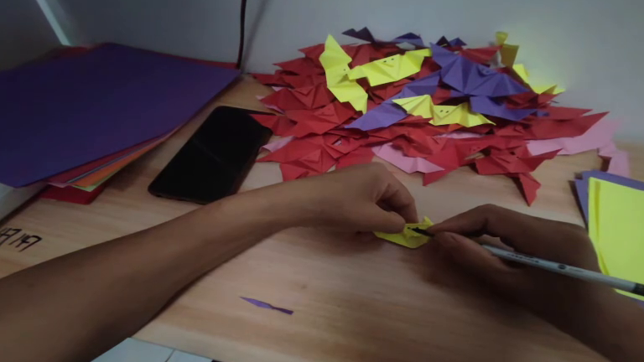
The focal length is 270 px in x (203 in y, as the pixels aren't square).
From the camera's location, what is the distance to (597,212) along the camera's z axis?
0.803 feet

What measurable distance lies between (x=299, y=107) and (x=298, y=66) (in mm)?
74

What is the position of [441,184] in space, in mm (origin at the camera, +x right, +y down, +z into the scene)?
(126, 6, 278)

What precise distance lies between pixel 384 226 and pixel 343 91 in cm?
19.6

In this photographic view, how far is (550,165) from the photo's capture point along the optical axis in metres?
0.29

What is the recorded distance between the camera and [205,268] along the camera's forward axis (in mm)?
175

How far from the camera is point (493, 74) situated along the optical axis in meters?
0.26

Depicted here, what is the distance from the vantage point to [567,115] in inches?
12.02

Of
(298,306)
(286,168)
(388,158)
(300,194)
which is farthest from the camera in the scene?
(388,158)

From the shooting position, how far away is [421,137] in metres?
0.29

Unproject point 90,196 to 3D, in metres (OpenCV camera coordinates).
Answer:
(-0.212, 0.020, 0.248)

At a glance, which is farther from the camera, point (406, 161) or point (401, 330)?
point (406, 161)

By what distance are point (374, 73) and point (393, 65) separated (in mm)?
21

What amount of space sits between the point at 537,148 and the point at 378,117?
0.19 meters

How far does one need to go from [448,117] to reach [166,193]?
0.30 m

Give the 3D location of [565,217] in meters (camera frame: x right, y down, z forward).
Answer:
(0.238, 0.047, 0.250)

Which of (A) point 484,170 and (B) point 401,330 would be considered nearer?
(B) point 401,330

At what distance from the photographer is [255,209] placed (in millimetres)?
157

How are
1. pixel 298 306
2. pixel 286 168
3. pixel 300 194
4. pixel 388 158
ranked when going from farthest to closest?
pixel 388 158 → pixel 286 168 → pixel 298 306 → pixel 300 194

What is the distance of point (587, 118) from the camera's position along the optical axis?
30.7 cm

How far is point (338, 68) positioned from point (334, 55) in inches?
0.73

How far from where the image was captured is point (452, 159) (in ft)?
0.92
